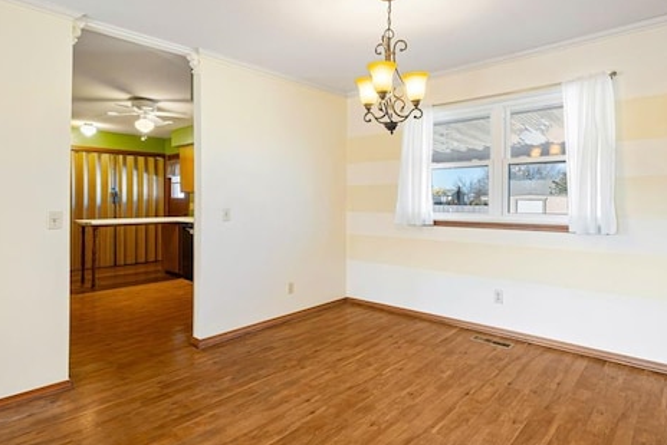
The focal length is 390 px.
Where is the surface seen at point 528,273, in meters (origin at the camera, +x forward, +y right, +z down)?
(3.44, 1.77, 0.46)

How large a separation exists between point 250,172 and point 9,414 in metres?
2.40

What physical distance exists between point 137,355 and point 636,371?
3909mm

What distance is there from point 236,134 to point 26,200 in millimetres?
1657

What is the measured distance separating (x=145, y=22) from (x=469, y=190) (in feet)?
10.5

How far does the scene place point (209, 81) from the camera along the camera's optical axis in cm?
346

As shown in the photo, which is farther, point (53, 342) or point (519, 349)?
point (519, 349)

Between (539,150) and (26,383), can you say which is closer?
(26,383)

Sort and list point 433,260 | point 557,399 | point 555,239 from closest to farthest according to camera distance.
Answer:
point 557,399
point 555,239
point 433,260

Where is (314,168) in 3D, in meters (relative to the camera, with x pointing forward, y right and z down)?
(4.45, -0.21, -0.63)

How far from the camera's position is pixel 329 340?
362cm

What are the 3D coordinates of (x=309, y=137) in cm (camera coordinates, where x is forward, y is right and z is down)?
(438, -26, -98)

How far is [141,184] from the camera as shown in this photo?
803 centimetres

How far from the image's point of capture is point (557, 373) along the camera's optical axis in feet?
9.33

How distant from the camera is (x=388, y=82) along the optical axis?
226 cm

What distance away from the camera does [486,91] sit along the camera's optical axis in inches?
142

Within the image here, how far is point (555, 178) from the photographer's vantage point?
3354 millimetres

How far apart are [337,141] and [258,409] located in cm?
315

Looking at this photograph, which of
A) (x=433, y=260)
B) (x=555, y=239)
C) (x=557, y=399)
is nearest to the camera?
(x=557, y=399)

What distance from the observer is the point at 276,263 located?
4.11 meters

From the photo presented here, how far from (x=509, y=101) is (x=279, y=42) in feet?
7.16

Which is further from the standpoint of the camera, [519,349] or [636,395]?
[519,349]

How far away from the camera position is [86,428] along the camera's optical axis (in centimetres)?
234
